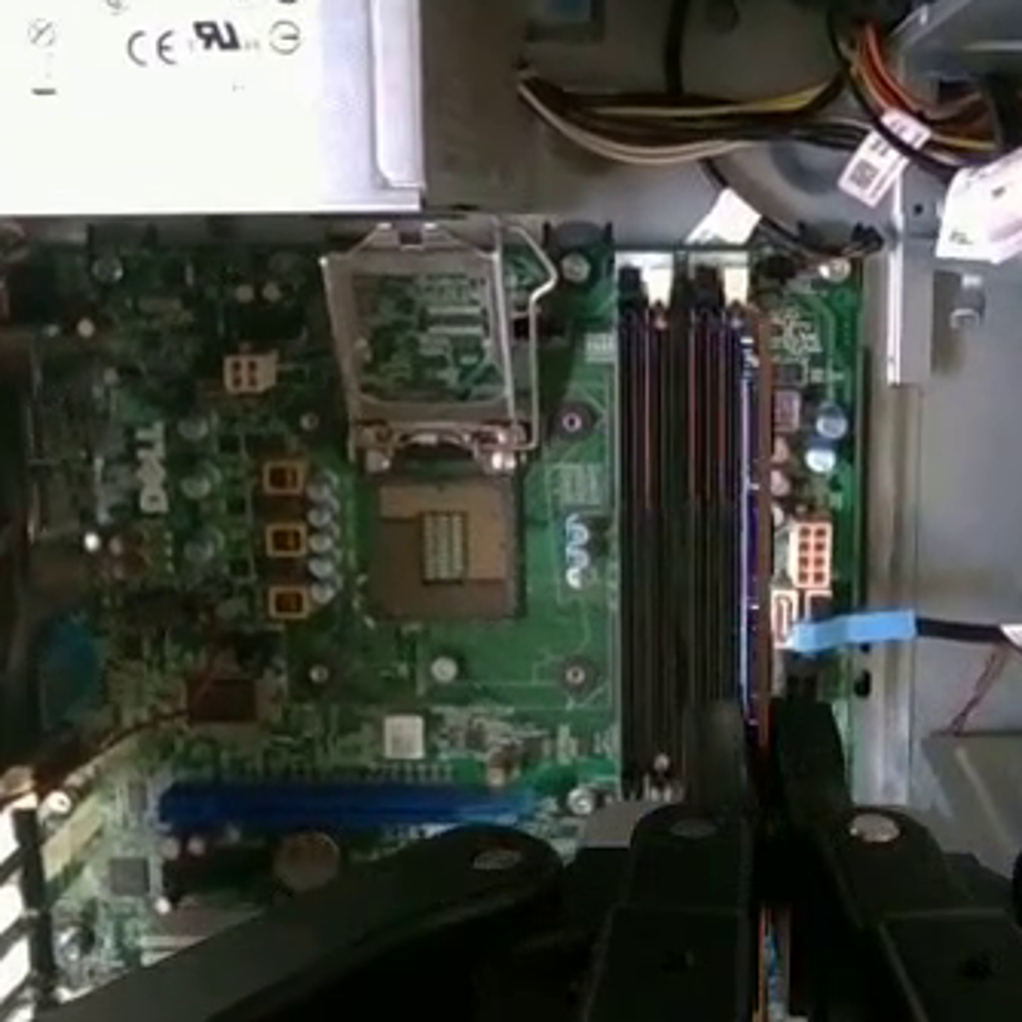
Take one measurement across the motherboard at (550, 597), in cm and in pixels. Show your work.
Actual size ~ 22.8 cm
Opposite edges: (76, 609), (856, 590)
Apparent size = sqrt((856 - 76)**2 + (609 - 590)**2) = 780 px
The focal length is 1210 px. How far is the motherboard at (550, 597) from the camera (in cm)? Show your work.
Depth = focal length * actual size / apparent size = 1210 * 22.8 / 780 = 35.4 cm
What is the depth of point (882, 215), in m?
0.34
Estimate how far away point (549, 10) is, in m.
0.34
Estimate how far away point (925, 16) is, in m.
0.26
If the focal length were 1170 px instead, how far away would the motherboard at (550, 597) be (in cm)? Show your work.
Depth = focal length * actual size / apparent size = 1170 * 22.8 / 780 = 34.2 cm
